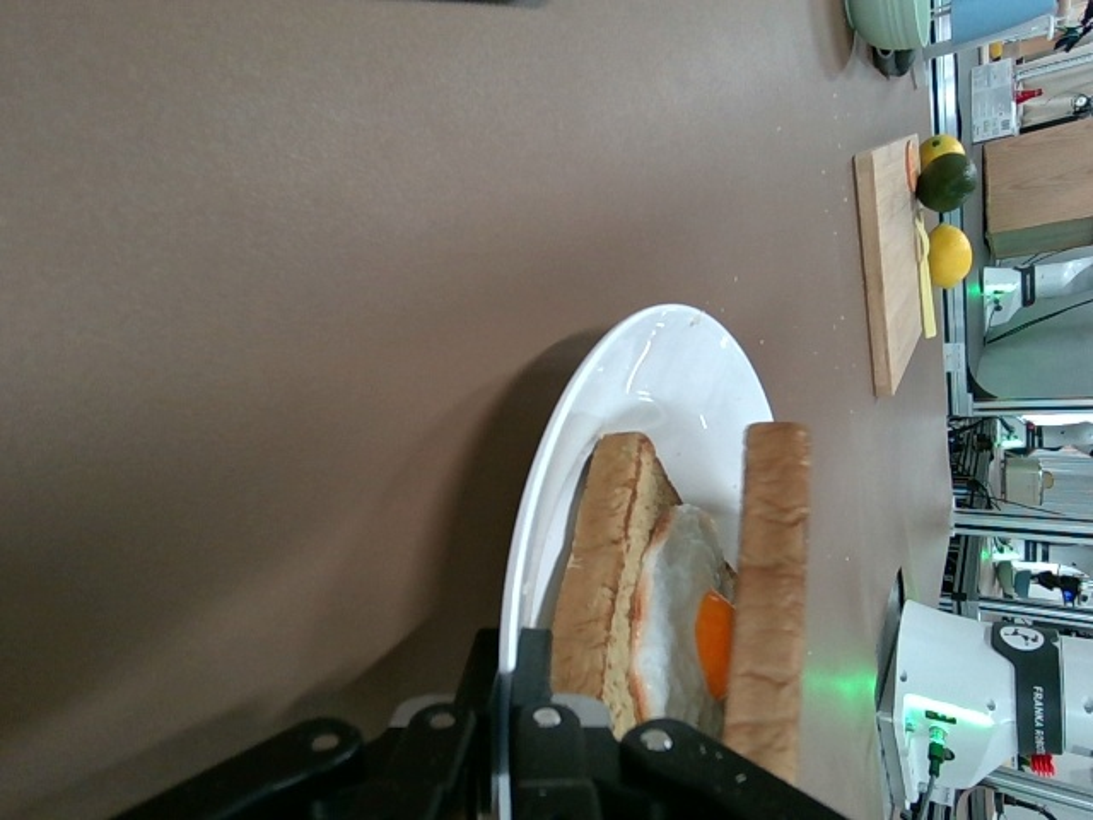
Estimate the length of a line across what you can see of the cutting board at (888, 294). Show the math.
True size ≈ 25.2 cm
Edge pixels: (886, 146), (891, 395)
Size in the image = √((891 − 886)² + (395 − 146)²) = 249 px
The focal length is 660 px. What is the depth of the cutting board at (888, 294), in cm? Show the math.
Distance = focal length × true size / size in the image = 660 × 25.2 / 249 = 66.8 cm
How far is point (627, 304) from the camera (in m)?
0.259
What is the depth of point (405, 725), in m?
0.121
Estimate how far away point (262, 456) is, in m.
0.134
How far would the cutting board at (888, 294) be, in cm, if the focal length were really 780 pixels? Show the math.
Distance = focal length × true size / size in the image = 780 × 25.2 / 249 = 78.9 cm
